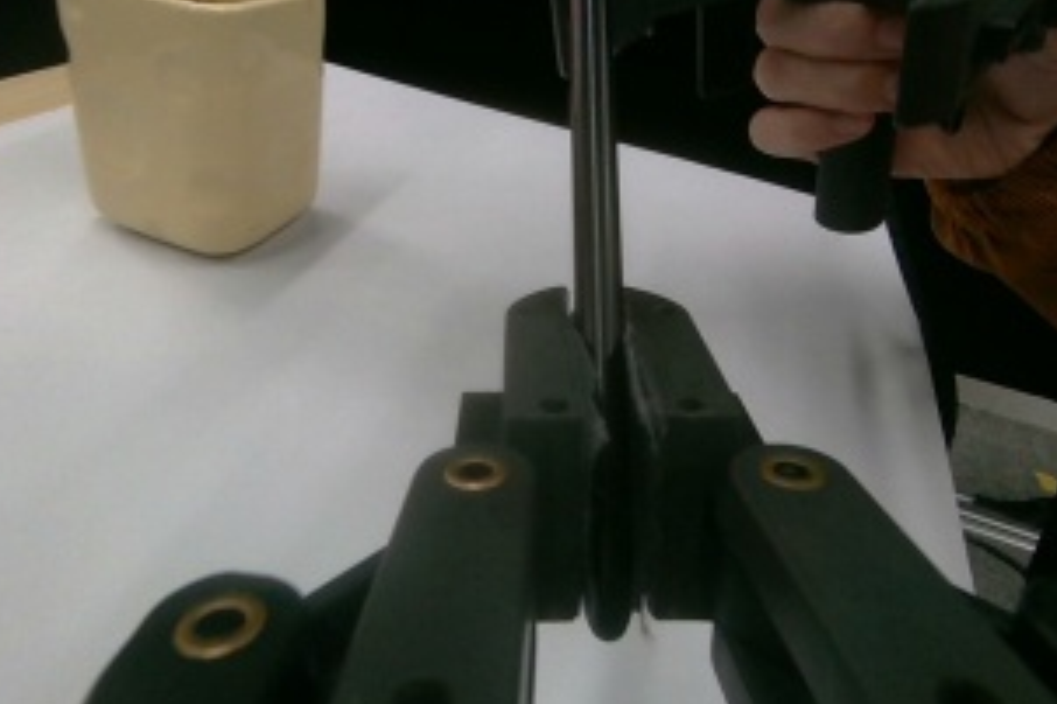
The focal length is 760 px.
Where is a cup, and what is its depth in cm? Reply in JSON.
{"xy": [194, 68], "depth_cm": 28.2}
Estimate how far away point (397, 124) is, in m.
0.51
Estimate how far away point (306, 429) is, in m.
0.26
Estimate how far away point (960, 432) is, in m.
1.47
